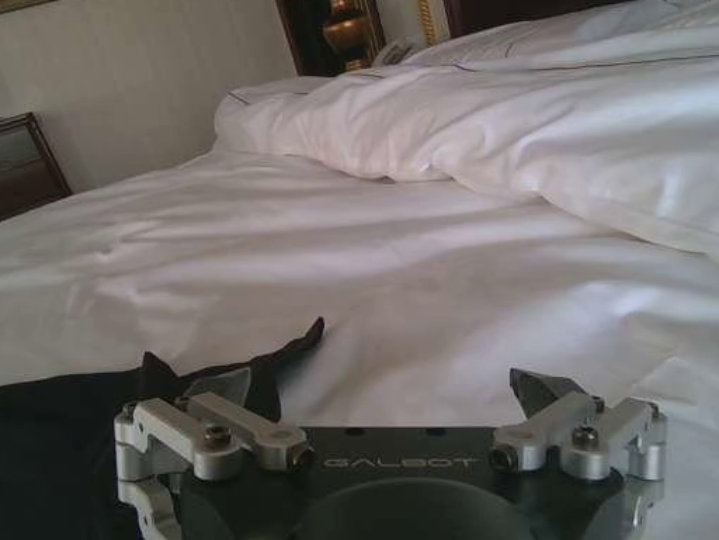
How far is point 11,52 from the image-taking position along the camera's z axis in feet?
9.38

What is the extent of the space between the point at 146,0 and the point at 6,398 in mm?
3242

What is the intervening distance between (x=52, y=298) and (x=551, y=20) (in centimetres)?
143.4

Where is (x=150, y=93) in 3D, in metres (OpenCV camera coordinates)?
(-1.242, -1.053, 3.226)

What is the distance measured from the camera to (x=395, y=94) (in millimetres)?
721

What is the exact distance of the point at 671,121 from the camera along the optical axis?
418 millimetres

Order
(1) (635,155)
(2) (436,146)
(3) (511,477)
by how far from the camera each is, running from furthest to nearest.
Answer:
(2) (436,146) > (1) (635,155) > (3) (511,477)

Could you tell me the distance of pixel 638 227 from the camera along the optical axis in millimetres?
404

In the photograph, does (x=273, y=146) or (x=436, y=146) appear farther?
(x=273, y=146)

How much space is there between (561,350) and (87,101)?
3.38 metres

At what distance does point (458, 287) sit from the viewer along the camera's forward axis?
39.9 cm

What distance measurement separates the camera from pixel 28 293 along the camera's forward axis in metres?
0.73

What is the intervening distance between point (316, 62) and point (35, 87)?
1.62 metres

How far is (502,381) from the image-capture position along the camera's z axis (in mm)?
314

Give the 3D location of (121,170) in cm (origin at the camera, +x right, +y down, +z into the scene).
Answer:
(-142.3, -59.4, 325.1)

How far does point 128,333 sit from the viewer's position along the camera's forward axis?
0.54 metres

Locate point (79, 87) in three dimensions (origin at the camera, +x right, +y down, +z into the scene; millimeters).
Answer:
(-1583, -1030, 3045)

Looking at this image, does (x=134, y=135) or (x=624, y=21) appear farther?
(x=134, y=135)

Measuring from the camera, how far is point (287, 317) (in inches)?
19.02

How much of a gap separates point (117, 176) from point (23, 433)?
3135mm

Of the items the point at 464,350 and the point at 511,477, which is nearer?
the point at 511,477

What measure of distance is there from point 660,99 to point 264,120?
0.85 meters

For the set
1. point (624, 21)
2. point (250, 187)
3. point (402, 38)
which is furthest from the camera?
point (402, 38)
